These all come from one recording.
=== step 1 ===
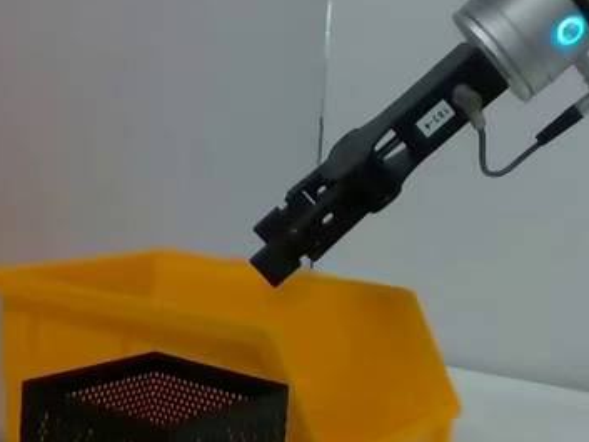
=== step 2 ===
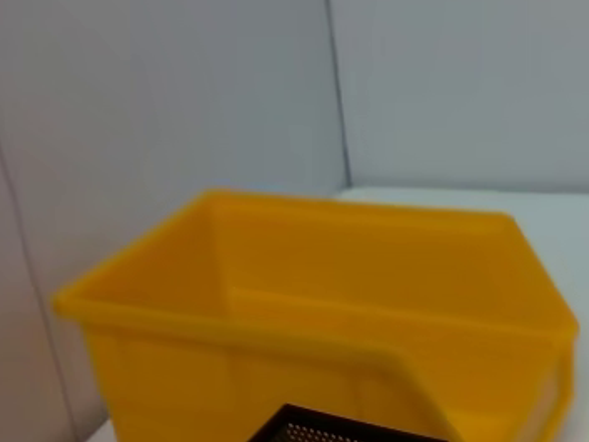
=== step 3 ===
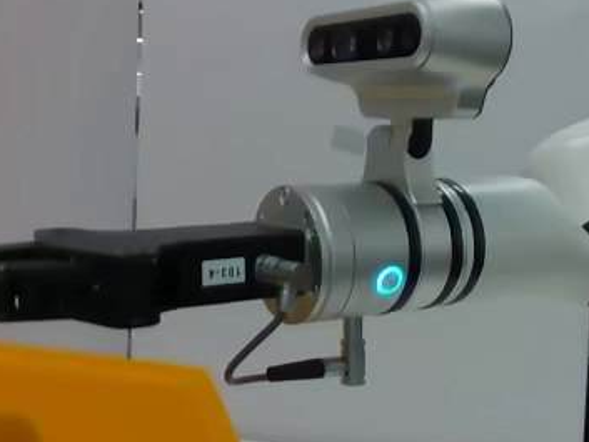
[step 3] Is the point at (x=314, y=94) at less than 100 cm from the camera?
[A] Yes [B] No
[A] Yes
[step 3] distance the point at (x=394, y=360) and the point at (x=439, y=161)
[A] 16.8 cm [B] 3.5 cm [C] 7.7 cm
[A] 16.8 cm
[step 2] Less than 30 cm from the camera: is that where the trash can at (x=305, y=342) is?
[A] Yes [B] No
[B] No
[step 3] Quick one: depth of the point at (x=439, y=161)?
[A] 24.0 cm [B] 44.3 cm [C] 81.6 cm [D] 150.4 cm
[C] 81.6 cm
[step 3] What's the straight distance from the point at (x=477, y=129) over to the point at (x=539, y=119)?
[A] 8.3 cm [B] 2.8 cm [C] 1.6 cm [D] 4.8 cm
[D] 4.8 cm
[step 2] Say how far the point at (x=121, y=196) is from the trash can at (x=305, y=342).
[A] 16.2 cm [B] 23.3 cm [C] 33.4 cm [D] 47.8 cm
[B] 23.3 cm
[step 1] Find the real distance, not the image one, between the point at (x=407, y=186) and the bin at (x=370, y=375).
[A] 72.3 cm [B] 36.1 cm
[B] 36.1 cm
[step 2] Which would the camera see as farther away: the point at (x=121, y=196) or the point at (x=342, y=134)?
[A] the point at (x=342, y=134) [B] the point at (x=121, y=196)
[A] the point at (x=342, y=134)
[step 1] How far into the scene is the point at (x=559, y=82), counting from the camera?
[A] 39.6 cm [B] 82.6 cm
[B] 82.6 cm
